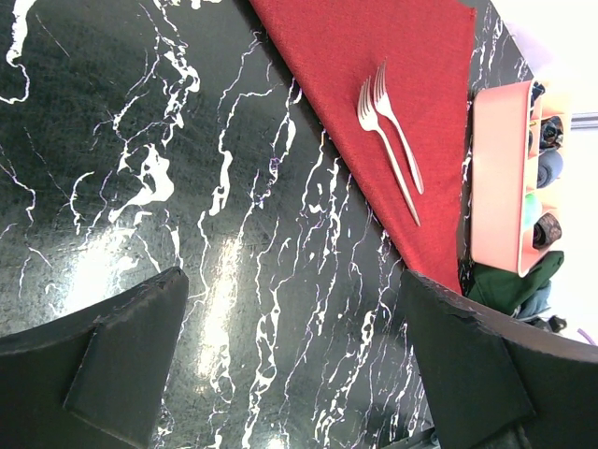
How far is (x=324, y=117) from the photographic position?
1.118ft

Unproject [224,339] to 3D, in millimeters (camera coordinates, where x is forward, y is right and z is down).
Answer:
(313, -65, 96)

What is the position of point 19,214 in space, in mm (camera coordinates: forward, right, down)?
(206, -160, -8)

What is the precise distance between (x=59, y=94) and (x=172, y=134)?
0.07m

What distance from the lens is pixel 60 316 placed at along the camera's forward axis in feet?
0.74

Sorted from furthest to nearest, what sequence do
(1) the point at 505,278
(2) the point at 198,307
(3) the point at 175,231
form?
(1) the point at 505,278 > (2) the point at 198,307 > (3) the point at 175,231

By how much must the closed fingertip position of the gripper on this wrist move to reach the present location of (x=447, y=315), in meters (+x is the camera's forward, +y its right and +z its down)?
(-0.045, 0.044, 0.006)

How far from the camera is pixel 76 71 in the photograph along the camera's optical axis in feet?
0.70

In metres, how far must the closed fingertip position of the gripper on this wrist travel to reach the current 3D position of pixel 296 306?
0.23

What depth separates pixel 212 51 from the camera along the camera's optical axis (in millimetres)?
270

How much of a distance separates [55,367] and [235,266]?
0.25 m

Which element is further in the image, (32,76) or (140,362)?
(32,76)

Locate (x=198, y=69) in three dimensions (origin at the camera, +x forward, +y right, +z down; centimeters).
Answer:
(26.5, -7.5, -11.6)

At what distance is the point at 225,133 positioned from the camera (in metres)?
0.29

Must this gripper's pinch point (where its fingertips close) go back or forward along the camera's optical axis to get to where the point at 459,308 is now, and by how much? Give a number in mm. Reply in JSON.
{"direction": "back", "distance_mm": 49}

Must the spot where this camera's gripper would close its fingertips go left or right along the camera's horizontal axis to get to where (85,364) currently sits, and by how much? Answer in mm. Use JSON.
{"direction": "left", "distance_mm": 43}

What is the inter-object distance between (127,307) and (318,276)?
0.970 ft

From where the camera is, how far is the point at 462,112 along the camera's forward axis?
0.54 m

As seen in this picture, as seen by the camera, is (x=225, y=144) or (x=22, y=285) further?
(x=225, y=144)

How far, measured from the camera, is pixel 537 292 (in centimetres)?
64.1

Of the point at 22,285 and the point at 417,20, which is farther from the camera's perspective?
the point at 417,20

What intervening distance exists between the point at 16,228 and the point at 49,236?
0.02 m

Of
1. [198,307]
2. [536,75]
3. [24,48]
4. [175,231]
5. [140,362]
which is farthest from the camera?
[536,75]

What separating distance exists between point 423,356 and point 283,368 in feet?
0.88

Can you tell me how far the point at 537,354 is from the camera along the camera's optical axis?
6.6cm

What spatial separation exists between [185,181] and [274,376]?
0.691 feet

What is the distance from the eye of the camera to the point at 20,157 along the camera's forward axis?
0.20 meters
